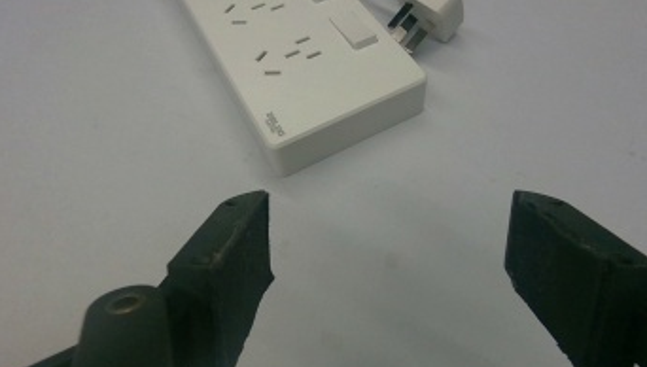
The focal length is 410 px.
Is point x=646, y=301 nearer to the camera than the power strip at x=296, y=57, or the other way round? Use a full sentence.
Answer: From the camera's viewpoint, the closer of the power strip at x=296, y=57 and point x=646, y=301 is point x=646, y=301.
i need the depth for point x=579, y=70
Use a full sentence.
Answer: From the viewpoint of this photo, point x=579, y=70 is 22.7cm away.
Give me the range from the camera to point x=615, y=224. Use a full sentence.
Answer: Point x=615, y=224 sits 17.9cm from the camera.
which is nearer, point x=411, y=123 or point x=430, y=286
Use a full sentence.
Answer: Measured from the camera, the closer of point x=411, y=123 and point x=430, y=286 is point x=430, y=286.
